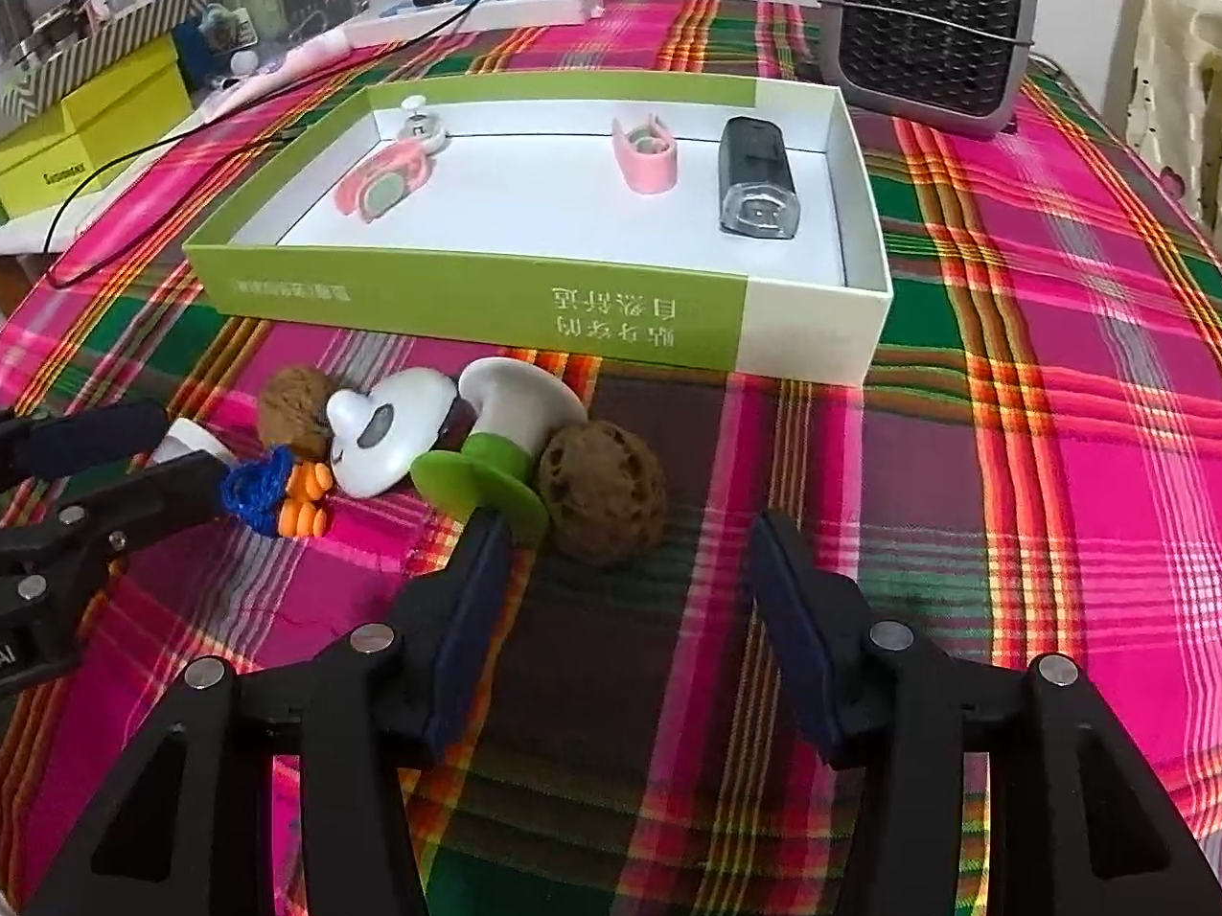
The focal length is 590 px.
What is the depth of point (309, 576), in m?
0.130
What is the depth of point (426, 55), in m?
0.403
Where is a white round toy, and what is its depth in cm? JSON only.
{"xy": [380, 429], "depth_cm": 13.0}
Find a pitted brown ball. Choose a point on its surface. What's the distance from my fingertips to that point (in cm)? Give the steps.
Where the fingertips would meet: at (629, 536), depth ≈ 12.9 cm
Pitted brown ball: at (599, 477), depth ≈ 11.9 cm
Forward = object depth - fingertip depth = 11.9 - 12.9 = -1.0 cm
Right of the fingertips ≈ -0.6 cm
Down from the fingertips ≈ -1.5 cm
Total distance = √(forward² + right² + down²) = √((-1.0)² + (-0.6)² + (-1.5)²) = 1.9 cm
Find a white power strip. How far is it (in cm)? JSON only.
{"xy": [562, 2], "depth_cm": 41.0}
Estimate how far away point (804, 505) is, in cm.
13.9
